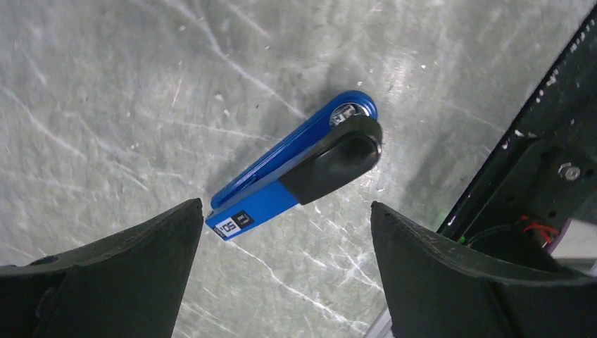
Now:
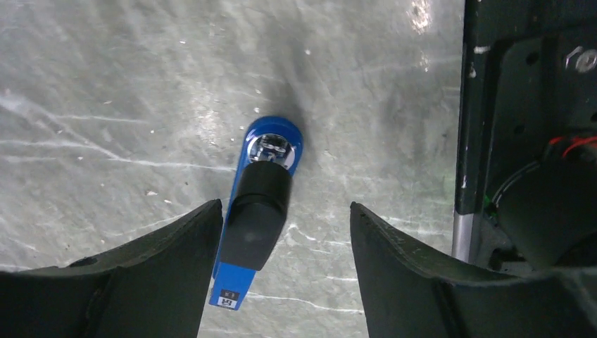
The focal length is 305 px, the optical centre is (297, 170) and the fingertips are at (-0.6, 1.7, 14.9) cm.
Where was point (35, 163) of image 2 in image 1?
[134, 4]
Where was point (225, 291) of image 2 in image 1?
[243, 213]
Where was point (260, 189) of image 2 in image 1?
[375, 136]
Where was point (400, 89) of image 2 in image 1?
[458, 129]
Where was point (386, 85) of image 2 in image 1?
[452, 121]
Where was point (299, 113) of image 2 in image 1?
[386, 105]
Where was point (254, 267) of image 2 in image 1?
[303, 199]
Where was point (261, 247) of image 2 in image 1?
[334, 182]
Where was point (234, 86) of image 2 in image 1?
[358, 57]
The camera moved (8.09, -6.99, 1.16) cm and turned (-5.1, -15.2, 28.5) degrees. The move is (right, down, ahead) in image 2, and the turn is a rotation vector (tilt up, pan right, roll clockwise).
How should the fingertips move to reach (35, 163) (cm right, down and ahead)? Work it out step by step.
In image 1: (134, 4)
Lens distortion: small
With the camera's turn undone = (134, 4) rotated by (5.1, 15.2, -28.5) degrees = (162, 64)
Parallax in x = 162 − 35 = 127 px
Pixels from centre = 162 − 297 = -135 px
Depth = (focal length × move right − pixels from centre × move ahead) / parallax = (305 × 8.09 − (-135) × 1.16) / 127 = (2467.45 − (-156.6)) / 127 = 2624.05 / 127 = 20.7 cm
Right of the camera ≈ -18.1 cm
Down from the camera ≈ -0.5 cm
From the fingertips = (right, down, depth) − fingertips = (-18.1, -0.5, 20.7) − (-0.6, 1.7, 14.9) = (-17.5, -2.2, 5.8) cm
Between the fingers? no
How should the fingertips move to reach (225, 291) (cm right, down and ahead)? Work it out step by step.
In image 1: (243, 213)
Lens distortion: small
With the camera's turn undone = (243, 213) rotated by (5.1, 15.2, -28.5) degrees = (342, 187)
Parallax in x = 342 − 225 = 117 px
Pixels from centre = 342 − 297 = 45 px
Depth = (focal length × move right − pixels from centre × move ahead) / parallax = (305 × 8.09 − 45 × 1.16) / 117 = (2467.45 − 52.2) / 117 = 2415.25 / 117 = 20.6 cm
Right of the camera = (x − centre x) × depth / focal length = (225 − 297) × 20.6 / 305 = -4.9 cm
Down from the camera = (y − centre y) × depth / focal length = (291 − 170) × 20.6 / 305 = 8.2 cm
From the fingertips = (right, down, depth) − fingertips = (-4.9, 8.2, 20.6) − (-0.6, 1.7, 14.9) = (-4.3, 6.5, 5.7) cm
Between the fingers? no
